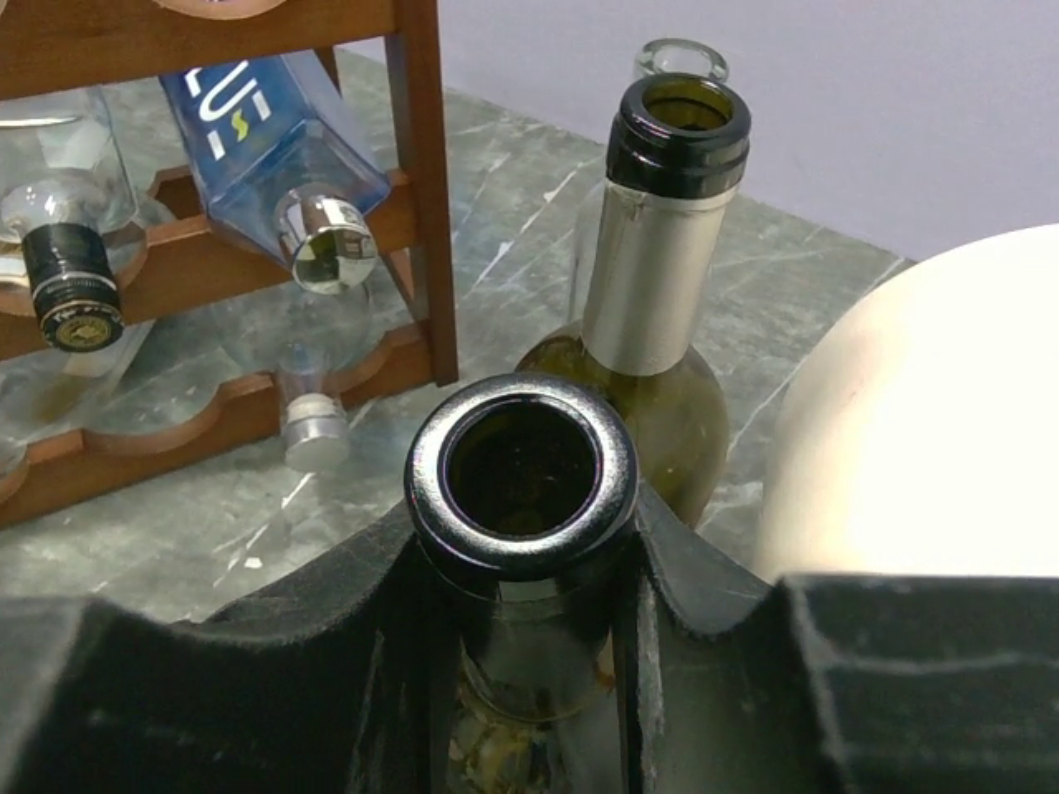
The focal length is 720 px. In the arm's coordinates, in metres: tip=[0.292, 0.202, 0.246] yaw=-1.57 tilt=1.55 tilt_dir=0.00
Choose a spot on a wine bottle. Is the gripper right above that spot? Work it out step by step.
Wine bottle: pixel (677, 153)
Where the gripper would land: (515, 752)
Error right in the image ≈ 0.023 m
Error up in the image ≈ 0.045 m
Image right, in the arm's axes = (cos(yaw), sin(yaw)) = (cos(-1.57), sin(-1.57)) = (0.001, -1.000)
Image up, in the arm's axes = (-sin(yaw), cos(yaw)) = (1.000, 0.001)
Move = error right × image right + error up × image up = 0.023 × (0.001, -1.000) + 0.045 × (1.000, 0.001) = (0.045, -0.023) m
New position = tip + move = (0.292, 0.202) + (0.045, -0.023) = (0.337, 0.179) m
Distance to move = √(0.045² + (-0.023)²) = 0.051 m
Lined up (within 0.02 m)? 0.051 ≥ 0.02, so no
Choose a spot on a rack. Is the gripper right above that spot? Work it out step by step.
Rack: pixel (43, 45)
Where the gripper would land: (515, 752)
Error right in the image ≈ -0.166 m
Error up in the image ≈ 0.152 m
Image right, in the arm's axes = (cos(yaw), sin(yaw)) = (cos(-1.57), sin(-1.57)) = (0.001, -1.000)
Image up, in the arm's axes = (-sin(yaw), cos(yaw)) = (1.000, 0.001)
Move = error right × image right + error up × image up = -0.166 × (0.001, -1.000) + 0.152 × (1.000, 0.001) = (0.152, 0.166) m
New position = tip + move = (0.292, 0.202) + (0.152, 0.166) = (0.444, 0.368) m
Distance to move = √(0.152² + 0.166²) = 0.225 m
Lined up (within 0.02 m)? 0.225 ≥ 0.02, so no
